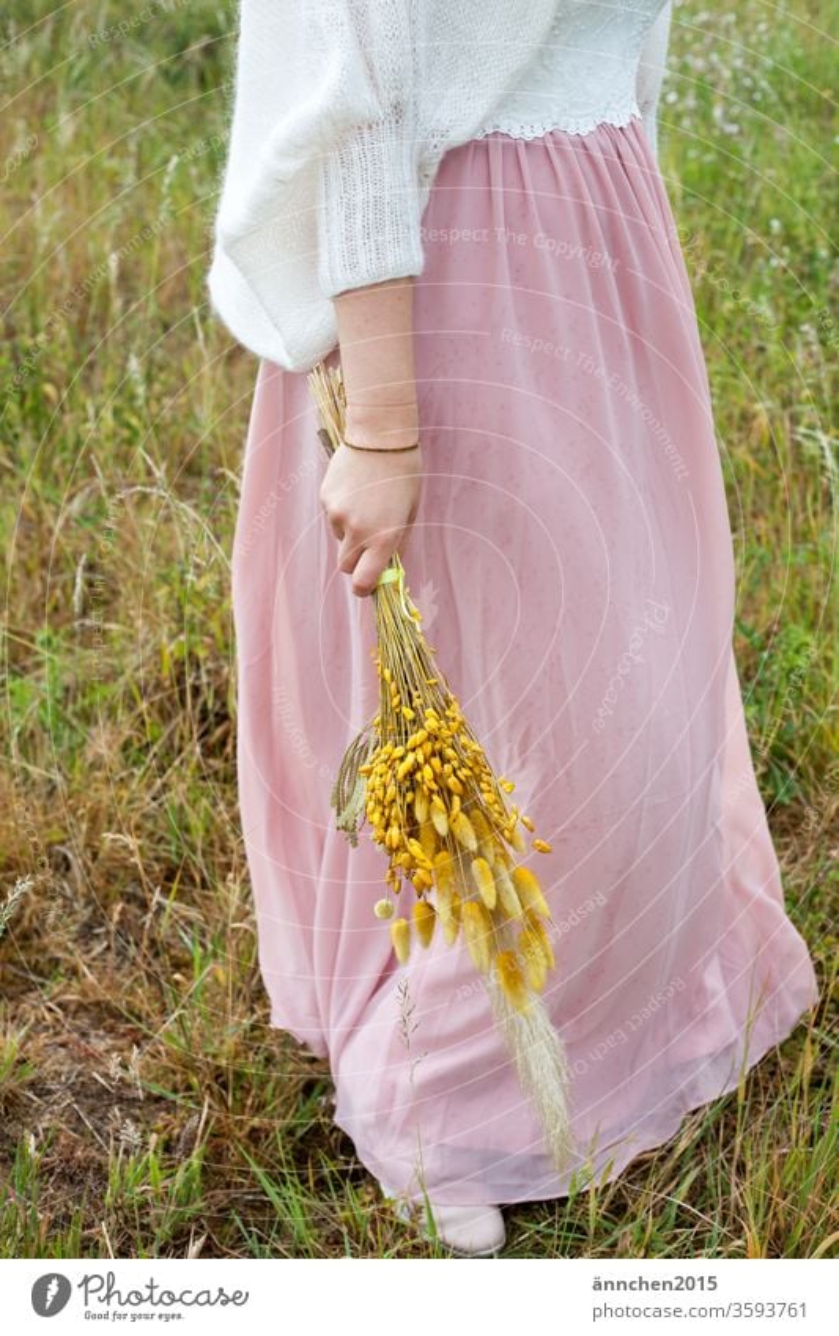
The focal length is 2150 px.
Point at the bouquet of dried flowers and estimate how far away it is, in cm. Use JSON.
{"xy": [447, 828], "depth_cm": 171.8}
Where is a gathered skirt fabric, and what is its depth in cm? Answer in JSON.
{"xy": [540, 685], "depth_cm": 190.4}
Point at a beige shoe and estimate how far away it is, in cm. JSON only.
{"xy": [457, 1225], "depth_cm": 203.0}
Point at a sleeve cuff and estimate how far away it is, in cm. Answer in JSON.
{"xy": [370, 210], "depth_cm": 165.8}
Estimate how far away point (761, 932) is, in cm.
219.5
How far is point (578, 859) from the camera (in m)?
1.930
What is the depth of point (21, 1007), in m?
2.322
